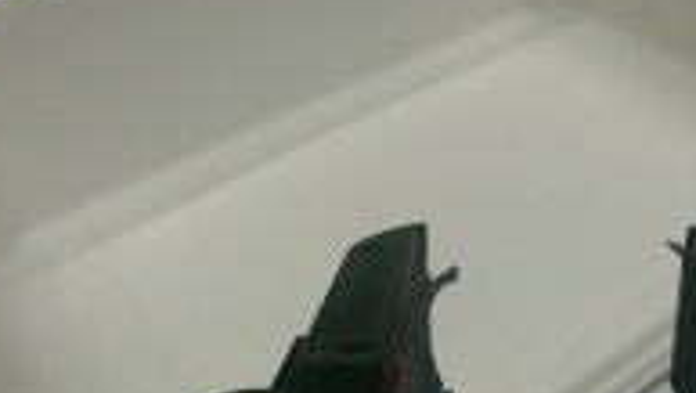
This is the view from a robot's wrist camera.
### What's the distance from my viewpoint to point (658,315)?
Approximately 227mm.

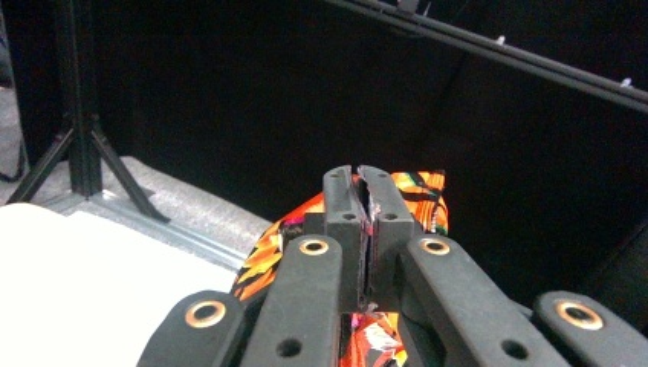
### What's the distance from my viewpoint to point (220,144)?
Approximately 1278mm.

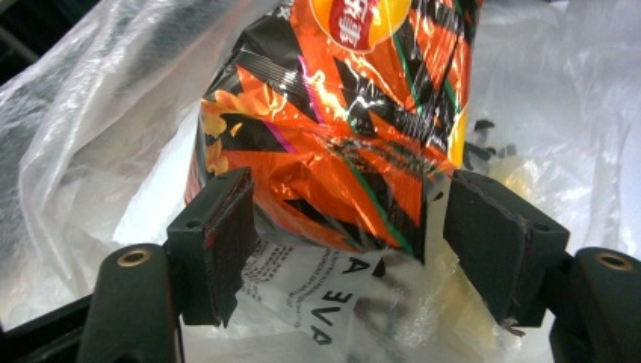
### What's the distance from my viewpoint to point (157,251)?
Approximately 69mm.

